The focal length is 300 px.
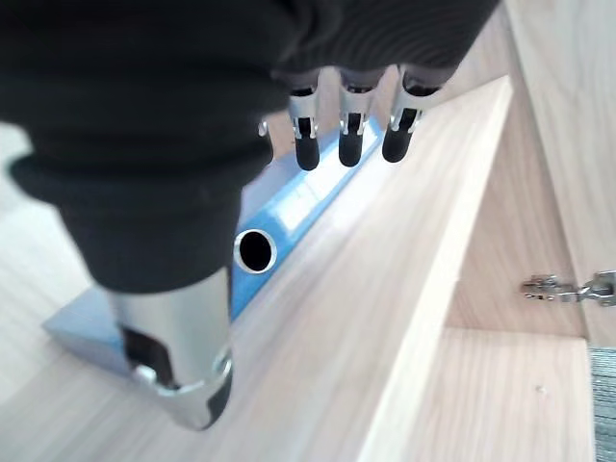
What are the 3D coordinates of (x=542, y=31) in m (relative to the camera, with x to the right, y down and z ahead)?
(0.192, -0.165, 0.230)

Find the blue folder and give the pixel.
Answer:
(289, 225)

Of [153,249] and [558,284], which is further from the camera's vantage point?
[558,284]

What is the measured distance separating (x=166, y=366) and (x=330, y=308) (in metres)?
0.082

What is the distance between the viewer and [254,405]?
0.118 meters

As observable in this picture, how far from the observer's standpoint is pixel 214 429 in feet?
0.387

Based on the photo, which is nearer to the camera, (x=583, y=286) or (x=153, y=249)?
(x=153, y=249)

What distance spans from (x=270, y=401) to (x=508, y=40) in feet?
1.039

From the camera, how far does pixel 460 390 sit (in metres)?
0.367

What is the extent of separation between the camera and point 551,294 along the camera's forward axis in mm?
345

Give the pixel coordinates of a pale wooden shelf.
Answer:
[403, 319]

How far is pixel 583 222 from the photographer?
0.287 m

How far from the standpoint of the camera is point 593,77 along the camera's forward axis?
229 mm

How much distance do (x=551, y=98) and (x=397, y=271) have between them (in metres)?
0.241

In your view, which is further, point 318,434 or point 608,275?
point 608,275

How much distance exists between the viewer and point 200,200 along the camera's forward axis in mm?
58

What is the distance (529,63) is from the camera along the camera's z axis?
9.61 inches

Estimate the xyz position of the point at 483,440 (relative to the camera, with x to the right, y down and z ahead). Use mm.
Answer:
(196, 201, 313)

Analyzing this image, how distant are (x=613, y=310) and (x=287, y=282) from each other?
0.372m
